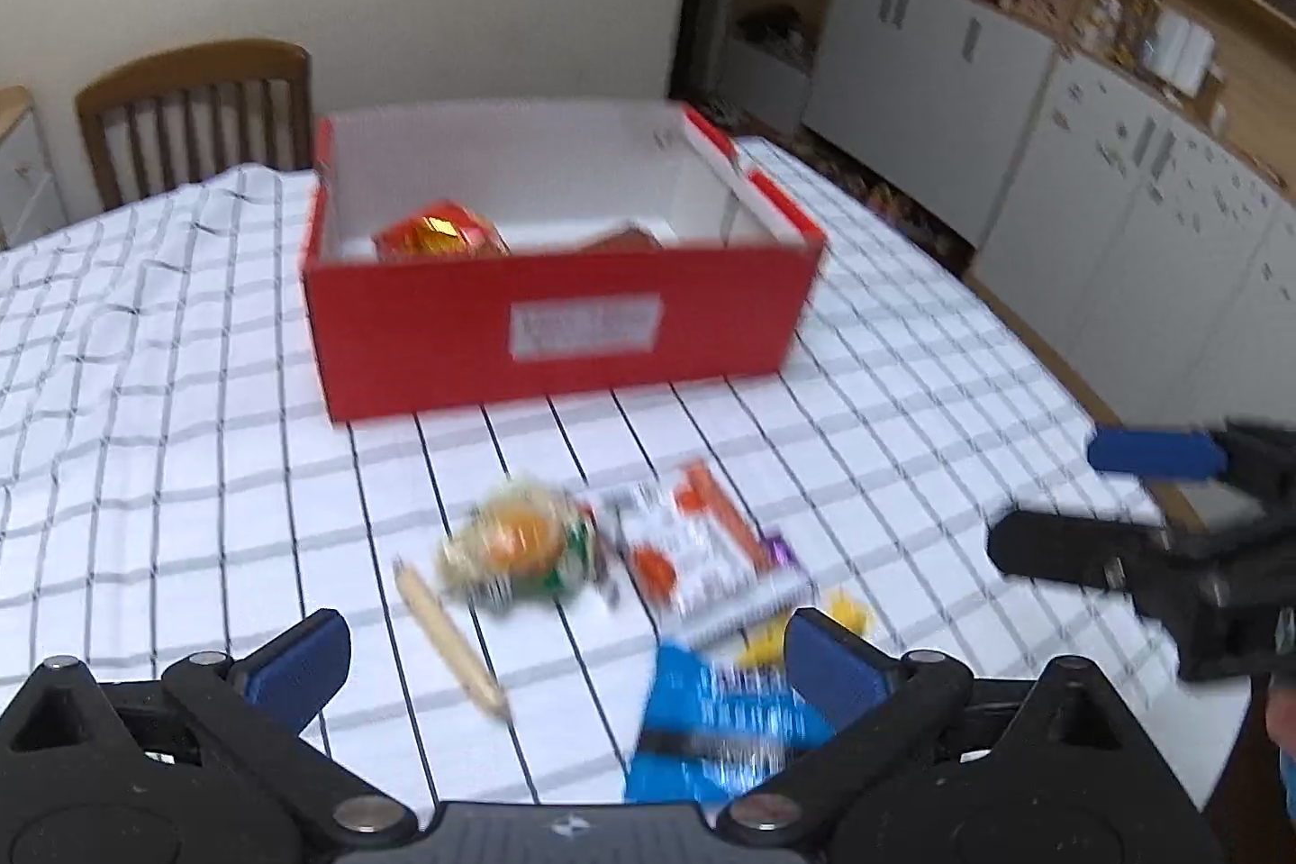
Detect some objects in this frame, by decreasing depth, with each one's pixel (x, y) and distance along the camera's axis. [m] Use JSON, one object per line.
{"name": "white cabinet", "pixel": [775, 91], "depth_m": 2.513}
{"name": "white cabinet", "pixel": [1096, 134], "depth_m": 1.309}
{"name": "wooden chair", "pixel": [212, 104], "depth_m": 0.946}
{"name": "red snack bag", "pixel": [443, 228], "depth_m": 0.412}
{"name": "red box", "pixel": [644, 250], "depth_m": 0.315}
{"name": "clear plastic food bag", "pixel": [528, 539], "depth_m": 0.287}
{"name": "wooden stick", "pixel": [428, 610], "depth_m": 0.285}
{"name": "white and red package", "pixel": [703, 574], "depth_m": 0.285}
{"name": "blue snack package", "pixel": [711, 734], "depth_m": 0.239}

